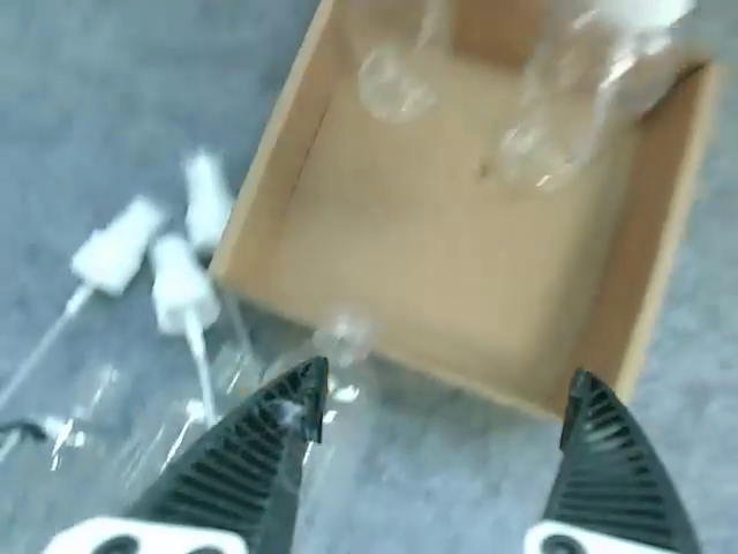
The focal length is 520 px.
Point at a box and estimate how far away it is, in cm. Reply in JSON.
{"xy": [498, 291], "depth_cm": 22.3}
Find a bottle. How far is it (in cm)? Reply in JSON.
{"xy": [605, 60], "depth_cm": 14.8}
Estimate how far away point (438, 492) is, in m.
0.212
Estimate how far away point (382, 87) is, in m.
0.239
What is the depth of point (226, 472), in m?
0.085
